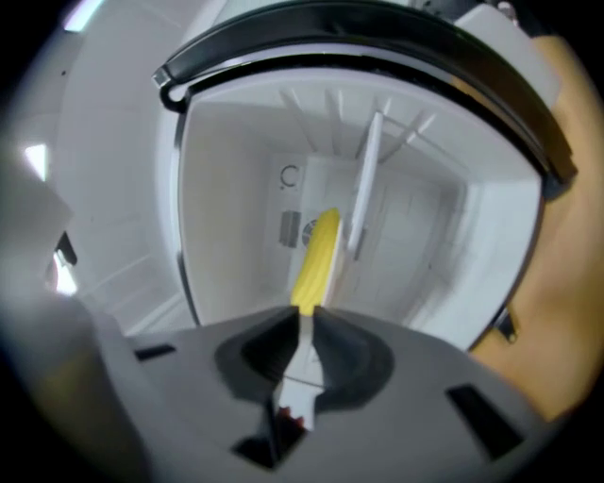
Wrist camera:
### Distance from pixel (281, 314) to pixel (378, 272)?
A) 28.0 centimetres
B) 15.0 centimetres
A) 28.0 centimetres

### Tell me the distance from the viewpoint to pixel (436, 241).
A) 103.3 centimetres
B) 11.0 centimetres
C) 23.2 centimetres
D) 49.0 centimetres
C) 23.2 centimetres

### Depth of pixel (195, 204) from the viewer?
A) 27.4 centimetres
B) 14.4 centimetres
C) 99.5 centimetres
D) 52.3 centimetres
B) 14.4 centimetres

